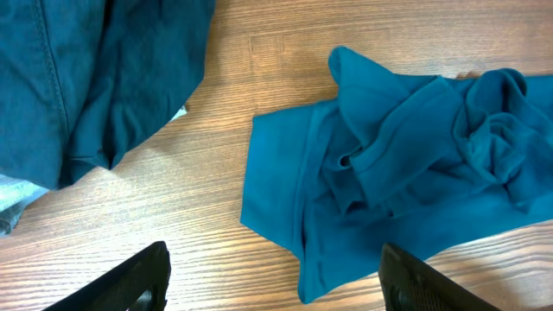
The gripper, to aim squarely at the cloth near (x=102, y=57), must move in the image up.
The Euclidean distance from the gripper fingertips to the garment near (x=408, y=164) is 29.5 centimetres.
The off-center distance of the cloth near (x=102, y=57) from the gripper centerline is 12.6 centimetres left.
The gripper's remaining advance to be level with the cloth near (x=102, y=57) is 14.2 centimetres.
